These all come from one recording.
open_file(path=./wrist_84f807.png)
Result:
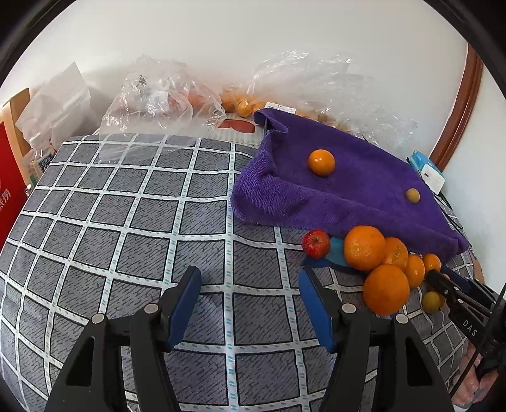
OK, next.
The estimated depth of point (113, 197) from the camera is 14.6 centimeters.
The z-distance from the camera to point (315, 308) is 8.2 centimeters.
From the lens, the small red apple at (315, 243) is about 14.0 centimeters away.
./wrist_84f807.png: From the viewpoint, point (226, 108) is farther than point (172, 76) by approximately 9.8 centimeters.
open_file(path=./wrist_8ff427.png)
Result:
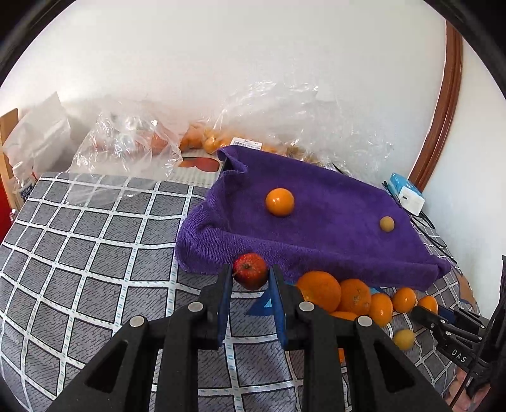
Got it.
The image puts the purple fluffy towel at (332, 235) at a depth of 23.1 centimeters.
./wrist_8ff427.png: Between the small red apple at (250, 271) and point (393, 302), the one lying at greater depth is point (393, 302).
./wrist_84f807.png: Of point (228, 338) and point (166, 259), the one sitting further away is point (166, 259).
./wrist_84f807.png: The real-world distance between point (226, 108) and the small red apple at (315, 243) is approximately 31.2 centimeters.
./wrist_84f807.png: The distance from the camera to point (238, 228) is 15.0 centimeters.
